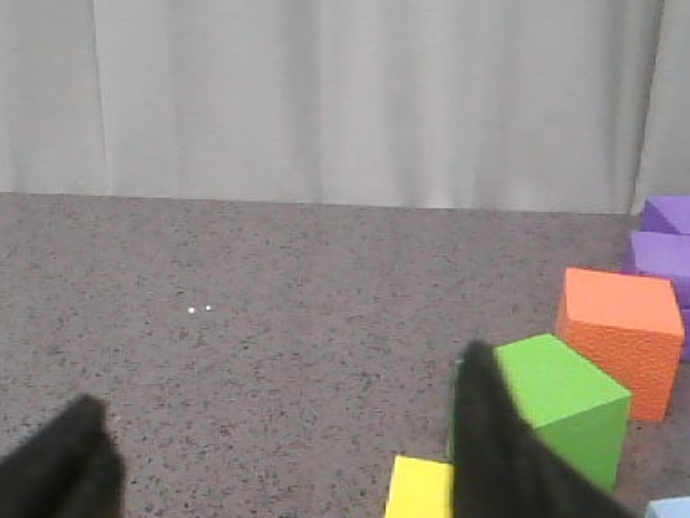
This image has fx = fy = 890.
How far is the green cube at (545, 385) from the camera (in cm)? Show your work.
Physical size: about 7.4 cm
Endpoints: (499, 348), (622, 446)
Size in pixels = sqrt((622 - 499)^2 + (446 - 348)^2) = 157 px
Depth = focal length * physical size / size in pixels = 890 * 7.4 / 157 = 41.9 cm
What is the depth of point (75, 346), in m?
0.57
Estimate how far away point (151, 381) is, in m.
0.54
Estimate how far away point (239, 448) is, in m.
0.48
